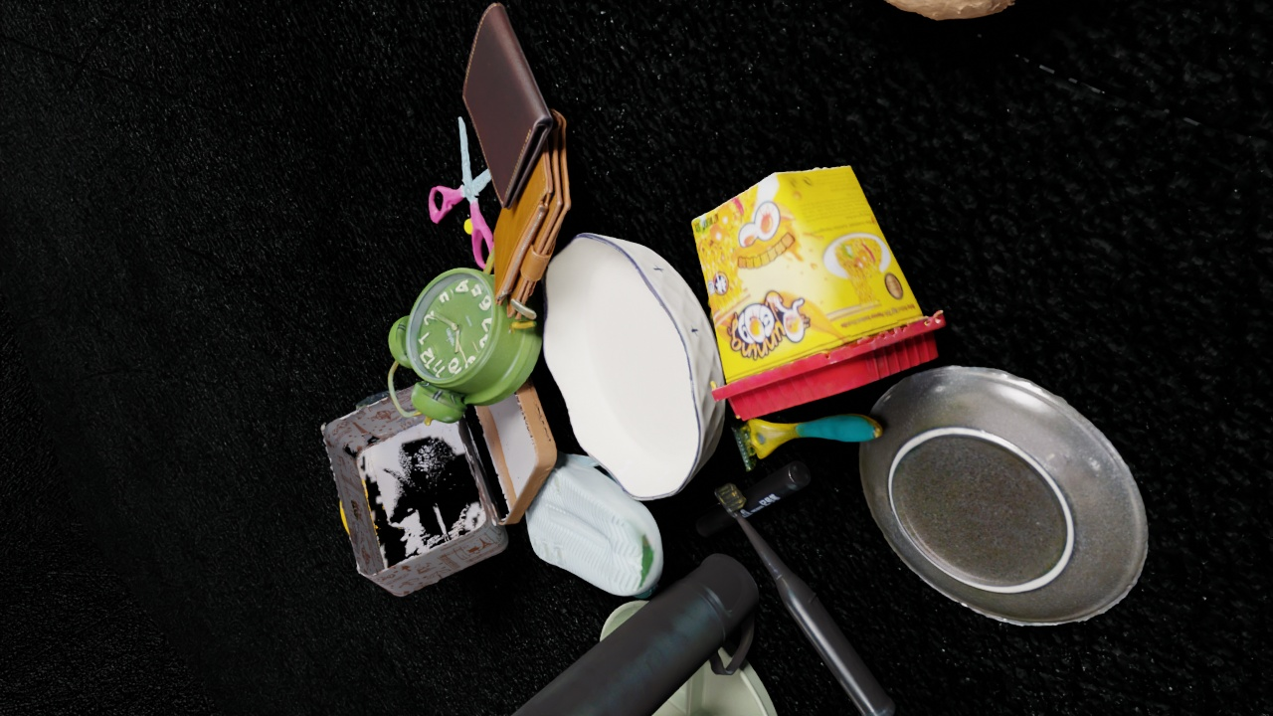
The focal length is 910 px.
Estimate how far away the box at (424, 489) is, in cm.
86.7
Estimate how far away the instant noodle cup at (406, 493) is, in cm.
100.7
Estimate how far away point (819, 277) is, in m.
0.479
